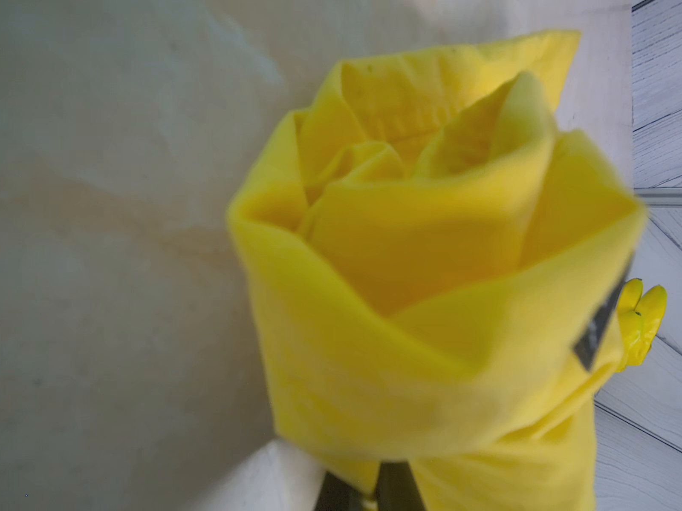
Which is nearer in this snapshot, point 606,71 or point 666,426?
point 606,71

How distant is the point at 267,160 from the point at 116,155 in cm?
3.0

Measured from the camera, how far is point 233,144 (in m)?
0.068

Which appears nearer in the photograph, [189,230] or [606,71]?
[189,230]

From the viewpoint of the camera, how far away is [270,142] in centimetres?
7.5

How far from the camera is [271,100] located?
0.237 feet

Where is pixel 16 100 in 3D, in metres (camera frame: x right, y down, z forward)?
(-0.050, -0.022, 0.047)

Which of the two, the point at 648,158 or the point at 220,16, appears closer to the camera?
the point at 220,16

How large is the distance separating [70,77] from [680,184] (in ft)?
2.863

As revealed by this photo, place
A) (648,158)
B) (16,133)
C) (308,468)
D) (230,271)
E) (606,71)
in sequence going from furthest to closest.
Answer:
1. (648,158)
2. (606,71)
3. (308,468)
4. (230,271)
5. (16,133)

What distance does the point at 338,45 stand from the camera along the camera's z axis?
8.0 centimetres

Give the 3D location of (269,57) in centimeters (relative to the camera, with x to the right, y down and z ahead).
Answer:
(-1.7, -4.5, 7.1)

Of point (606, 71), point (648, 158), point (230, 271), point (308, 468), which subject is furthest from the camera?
point (648, 158)

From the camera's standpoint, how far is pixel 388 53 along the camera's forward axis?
90 millimetres

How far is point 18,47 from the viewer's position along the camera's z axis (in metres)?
0.046

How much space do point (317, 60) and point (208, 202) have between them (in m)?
0.046

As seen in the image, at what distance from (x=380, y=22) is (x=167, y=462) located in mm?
124

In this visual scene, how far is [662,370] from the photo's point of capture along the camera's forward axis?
534 millimetres

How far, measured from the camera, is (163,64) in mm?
58

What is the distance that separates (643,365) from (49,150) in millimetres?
867

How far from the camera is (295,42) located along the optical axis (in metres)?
0.074

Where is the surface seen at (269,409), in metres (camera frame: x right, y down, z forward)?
(-0.021, 0.043, 0.086)
